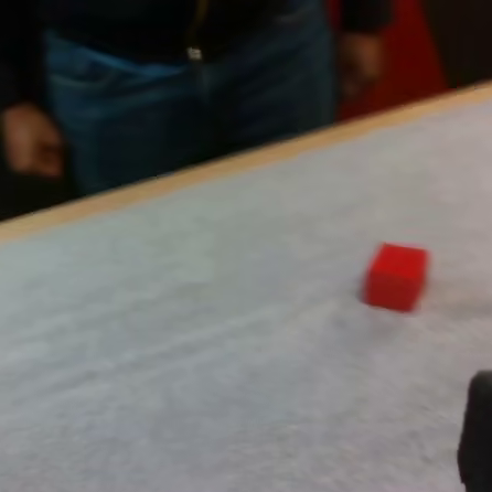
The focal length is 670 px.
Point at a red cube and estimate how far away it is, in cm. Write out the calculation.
Position in the image: (395, 275)
Opposite edges: (389, 309), (402, 245)
Size in the image = sqrt((402 - 389)^2 + (309 - 245)^2) = 65 px
Physical size: about 5.0 cm
Depth = focal length * physical size / size in the image = 670 * 5.0 / 65 = 51.5 cm
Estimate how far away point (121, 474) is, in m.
0.432
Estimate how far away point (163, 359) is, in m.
0.497
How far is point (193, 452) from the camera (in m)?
0.432
